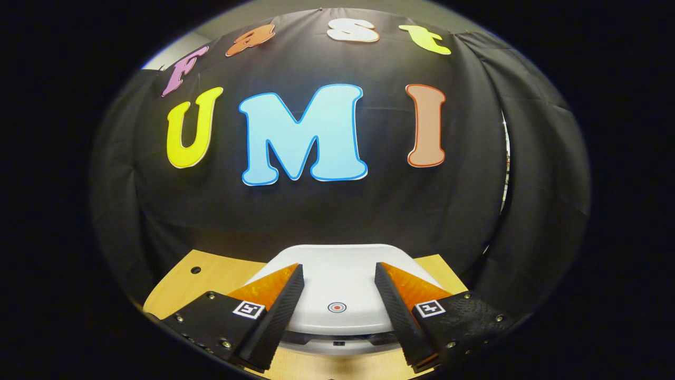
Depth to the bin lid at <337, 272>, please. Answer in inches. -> 7.2
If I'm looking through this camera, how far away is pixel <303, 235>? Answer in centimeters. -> 49.4
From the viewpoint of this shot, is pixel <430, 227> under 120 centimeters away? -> yes
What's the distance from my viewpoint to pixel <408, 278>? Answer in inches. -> 4.4
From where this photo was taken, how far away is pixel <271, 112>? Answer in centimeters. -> 36.6
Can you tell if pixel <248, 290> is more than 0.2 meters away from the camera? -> no
